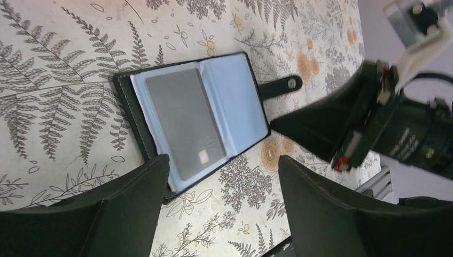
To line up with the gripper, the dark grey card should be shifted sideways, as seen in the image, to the right.
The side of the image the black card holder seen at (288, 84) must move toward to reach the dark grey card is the left.
